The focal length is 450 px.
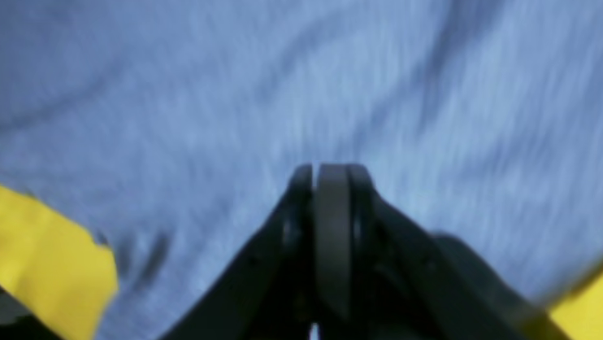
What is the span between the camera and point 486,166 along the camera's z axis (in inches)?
6.75

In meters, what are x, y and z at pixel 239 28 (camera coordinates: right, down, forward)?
(-0.032, -0.074, 0.251)

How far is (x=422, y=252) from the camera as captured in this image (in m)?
0.085

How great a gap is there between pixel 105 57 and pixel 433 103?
0.212 metres

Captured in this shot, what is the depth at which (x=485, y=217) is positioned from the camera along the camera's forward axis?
0.166 meters

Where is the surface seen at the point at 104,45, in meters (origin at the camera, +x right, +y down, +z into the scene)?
(-0.123, -0.076, 0.301)

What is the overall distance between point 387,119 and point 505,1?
67 millimetres

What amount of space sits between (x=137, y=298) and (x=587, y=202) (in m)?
0.217

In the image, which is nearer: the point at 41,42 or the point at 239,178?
the point at 239,178

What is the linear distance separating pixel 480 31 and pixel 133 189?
0.196m

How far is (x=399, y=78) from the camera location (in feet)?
0.652

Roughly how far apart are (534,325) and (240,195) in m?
0.143

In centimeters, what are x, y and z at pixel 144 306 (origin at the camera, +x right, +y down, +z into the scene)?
(-8.3, 7.2, 23.7)

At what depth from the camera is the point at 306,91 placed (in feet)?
0.725

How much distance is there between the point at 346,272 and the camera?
3.58 inches

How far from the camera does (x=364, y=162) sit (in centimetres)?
19.7

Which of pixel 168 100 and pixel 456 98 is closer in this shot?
pixel 456 98

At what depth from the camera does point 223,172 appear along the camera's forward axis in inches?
9.17

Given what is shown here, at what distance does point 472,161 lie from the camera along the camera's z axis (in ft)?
0.572

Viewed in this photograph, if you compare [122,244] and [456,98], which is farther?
[122,244]

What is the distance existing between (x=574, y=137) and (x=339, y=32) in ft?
0.377
